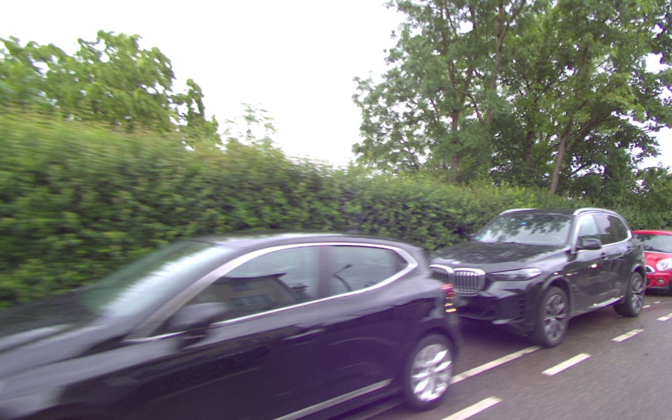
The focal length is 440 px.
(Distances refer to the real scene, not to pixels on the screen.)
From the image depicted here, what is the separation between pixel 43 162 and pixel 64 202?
0.51 m

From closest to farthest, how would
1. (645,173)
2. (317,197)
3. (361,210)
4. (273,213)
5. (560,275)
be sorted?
(560,275) < (273,213) < (317,197) < (361,210) < (645,173)

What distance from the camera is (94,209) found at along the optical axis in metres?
5.76

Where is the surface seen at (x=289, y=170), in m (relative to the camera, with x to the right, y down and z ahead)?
(-0.82, -0.66, 7.79)

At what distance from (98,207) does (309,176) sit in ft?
11.2

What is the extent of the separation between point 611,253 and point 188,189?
248 inches

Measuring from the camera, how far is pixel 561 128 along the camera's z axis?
61.4 ft

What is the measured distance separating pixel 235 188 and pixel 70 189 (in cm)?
219

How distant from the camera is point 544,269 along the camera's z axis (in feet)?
16.9

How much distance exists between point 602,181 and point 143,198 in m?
17.7

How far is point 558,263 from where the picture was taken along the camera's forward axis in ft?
17.5

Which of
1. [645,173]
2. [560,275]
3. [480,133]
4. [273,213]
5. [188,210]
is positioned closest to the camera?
[560,275]

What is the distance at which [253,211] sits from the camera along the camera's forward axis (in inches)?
279

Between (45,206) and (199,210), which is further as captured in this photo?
(199,210)

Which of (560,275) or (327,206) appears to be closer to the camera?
(560,275)

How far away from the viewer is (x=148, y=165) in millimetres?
6240

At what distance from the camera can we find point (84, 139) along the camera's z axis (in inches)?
225

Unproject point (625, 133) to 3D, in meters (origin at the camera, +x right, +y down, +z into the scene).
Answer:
(11.37, -2.88, 16.69)

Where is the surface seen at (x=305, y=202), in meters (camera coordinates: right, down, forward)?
(-0.52, -0.13, 7.65)

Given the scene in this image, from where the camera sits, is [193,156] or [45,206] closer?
[45,206]

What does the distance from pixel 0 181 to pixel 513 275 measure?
19.4 feet

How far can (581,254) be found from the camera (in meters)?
5.90

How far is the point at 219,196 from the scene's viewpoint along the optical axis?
671 cm
